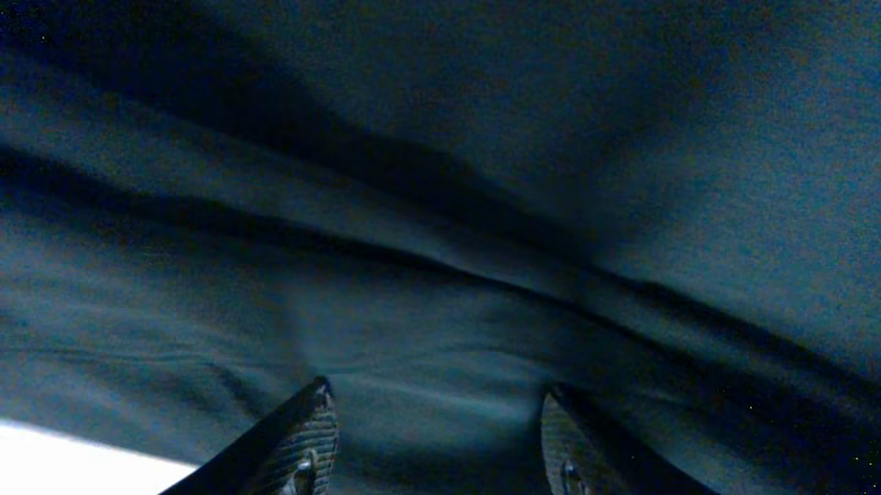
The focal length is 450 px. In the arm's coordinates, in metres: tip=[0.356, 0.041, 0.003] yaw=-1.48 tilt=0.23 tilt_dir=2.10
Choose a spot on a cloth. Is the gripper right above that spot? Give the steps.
Cloth: pixel (454, 204)
Going straight down, the gripper lands at: (440, 392)
Offset right in the picture ≈ 0.002 m
Offset up in the picture ≈ 0.044 m
Picture right, in the arm's axes = (cos(yaw), sin(yaw)) = (cos(-1.48), sin(-1.48)) = (0.091, -0.996)
Picture up, in the arm's axes = (-sin(yaw), cos(yaw)) = (0.996, 0.091)
Move = offset right * picture right + offset up * picture up = 0.002 * (0.091, -0.996) + 0.044 * (0.996, 0.091) = (0.044, 0.002) m
Goal = tip + move = (0.356, 0.041) + (0.044, 0.002) = (0.400, 0.043) m
Length of the move = sqrt(0.044^2 + 0.002^2) = 0.044 m
Lined up (within 0.02 m)? 0.044 >= 0.02, so no
